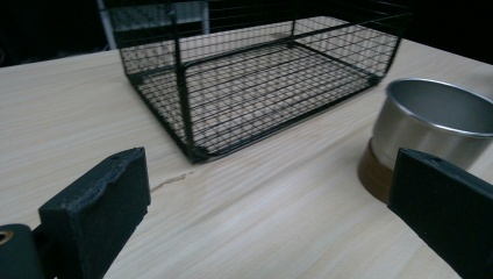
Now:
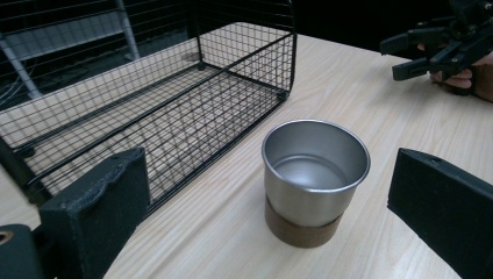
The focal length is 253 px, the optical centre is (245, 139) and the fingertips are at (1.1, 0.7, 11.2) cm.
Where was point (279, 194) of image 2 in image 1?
[398, 136]
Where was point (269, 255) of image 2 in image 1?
[362, 205]
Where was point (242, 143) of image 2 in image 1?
[331, 111]
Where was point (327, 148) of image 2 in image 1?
[450, 111]
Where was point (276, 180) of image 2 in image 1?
[400, 119]
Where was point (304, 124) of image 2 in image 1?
[426, 85]
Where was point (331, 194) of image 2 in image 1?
[460, 137]
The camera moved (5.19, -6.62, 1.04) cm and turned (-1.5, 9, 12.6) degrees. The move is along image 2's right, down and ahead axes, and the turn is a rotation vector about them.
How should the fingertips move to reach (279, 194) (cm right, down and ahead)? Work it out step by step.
Match in image 1: (398, 136)
Lens distortion: small
Without the rotation = (398, 136) rotated by (1.5, -9, -12.6) degrees = (344, 103)
Shift in y = 103 - 194 = -91 px
Pixels from centre = 103 - 139 = -36 px
Depth = (focal length * move down - pixels from centre * move ahead) / shift = (253 * (-6.62) - (-36) * 1.04) / (-91) = (-1674.86 - (-37.44)) / (-91) = -1637.42 / (-91) = 18.0 cm
Right of the camera = (x - centre x) * depth / focal length = (279 - 245) * 18.0 / 253 = 2.4 cm
Down from the camera = (y - centre y) * depth / focal length = (194 - 139) * 18.0 / 253 = 3.9 cm
Offset = (right, down, depth) - fingertips = (2.4, 3.9, 18.0) - (1.1, 0.7, 11.2) = (1.3, 3.2, 6.8) cm
Between the fingers? no
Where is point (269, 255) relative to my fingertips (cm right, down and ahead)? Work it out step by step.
Match in image 1: (362, 205)
Lens distortion: small
Without the rotation = (362, 205) rotated by (1.5, -9, -12.6) degrees = (326, 173)
Shift in y = 173 - 255 = -82 px
Pixels from centre = 173 - 139 = 34 px
Depth = (focal length * move down - pixels from centre * move ahead) / shift = (253 * (-6.62) - 34 * 1.04) / (-82) = (-1674.86 - 35.36) / (-82) = -1710.22 / (-82) = 20.9 cm
Right of the camera = (x - centre x) * depth / focal length = (269 - 245) * 20.9 / 253 = 2.0 cm
Down from the camera = (y - centre y) * depth / focal length = (255 - 139) * 20.9 / 253 = 9.6 cm
Offset = (right, down, depth) - fingertips = (2.0, 9.6, 20.9) - (1.1, 0.7, 11.2) = (0.9, 8.9, 9.7) cm
Between the fingers? no
